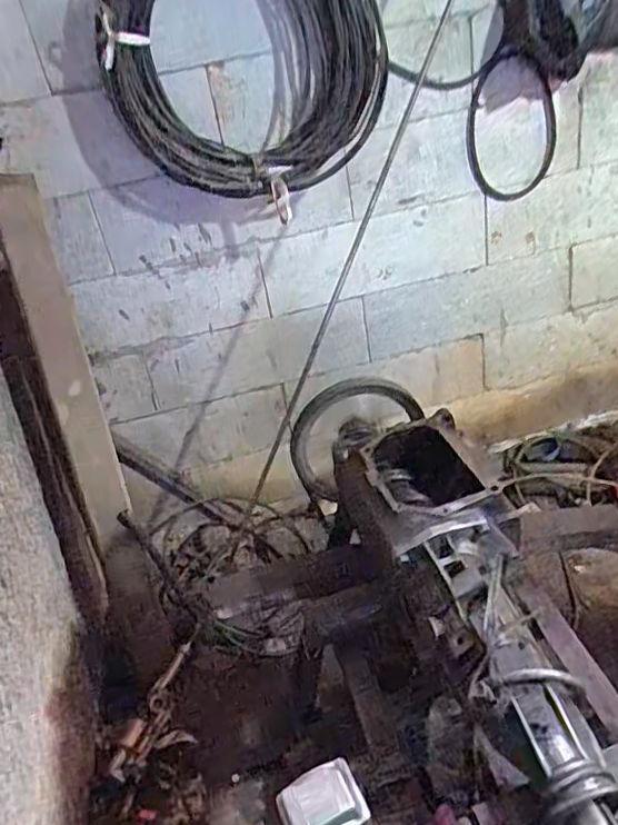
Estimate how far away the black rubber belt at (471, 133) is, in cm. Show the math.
Edges: (510, 47), (510, 202)
Actual size ≈ 36.9 cm
Size in the image = 202 - 47 = 155 px
Focal length ≈ 650 px
Depth = focal length * actual size / size in the image = 650 * 36.9 / 155 = 154.7 cm
